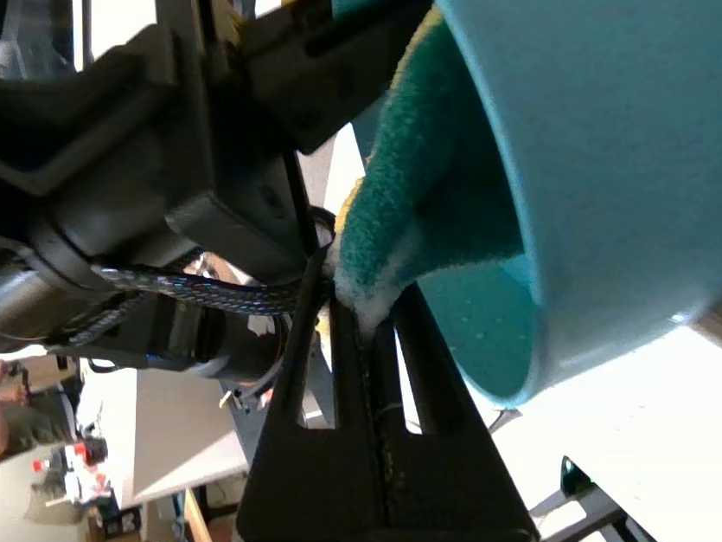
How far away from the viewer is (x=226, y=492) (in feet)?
6.210

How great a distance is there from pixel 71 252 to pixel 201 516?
1721 millimetres

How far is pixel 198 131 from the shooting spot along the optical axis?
0.137 m

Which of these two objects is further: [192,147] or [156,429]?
[156,429]

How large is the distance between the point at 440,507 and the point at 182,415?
1.670 m

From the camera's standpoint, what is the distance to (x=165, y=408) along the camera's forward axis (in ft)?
5.057

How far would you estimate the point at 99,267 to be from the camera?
16.7cm

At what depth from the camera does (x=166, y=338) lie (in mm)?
437

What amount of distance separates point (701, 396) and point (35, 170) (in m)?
0.261

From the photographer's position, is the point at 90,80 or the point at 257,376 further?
the point at 257,376

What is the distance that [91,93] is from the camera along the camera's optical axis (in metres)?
0.142

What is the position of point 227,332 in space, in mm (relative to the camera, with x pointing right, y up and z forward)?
(-119, -54, 491)

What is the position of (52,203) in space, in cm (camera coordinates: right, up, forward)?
(-9.0, 2.0, 15.5)

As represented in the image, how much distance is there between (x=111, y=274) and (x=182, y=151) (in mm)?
54

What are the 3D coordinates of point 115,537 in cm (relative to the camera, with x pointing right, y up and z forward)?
(-148.3, -161.1, 319.2)

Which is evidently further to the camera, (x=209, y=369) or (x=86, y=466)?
(x=86, y=466)

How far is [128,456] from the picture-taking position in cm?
145.3

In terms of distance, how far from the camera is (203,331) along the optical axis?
0.469 metres

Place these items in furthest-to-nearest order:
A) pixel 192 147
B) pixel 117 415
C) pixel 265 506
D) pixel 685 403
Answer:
1. pixel 117 415
2. pixel 685 403
3. pixel 192 147
4. pixel 265 506

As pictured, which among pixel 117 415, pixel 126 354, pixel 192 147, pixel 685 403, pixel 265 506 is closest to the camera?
pixel 265 506

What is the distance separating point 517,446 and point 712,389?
920 millimetres

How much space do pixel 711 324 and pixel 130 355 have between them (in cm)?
37.2

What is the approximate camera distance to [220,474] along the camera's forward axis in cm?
168.4
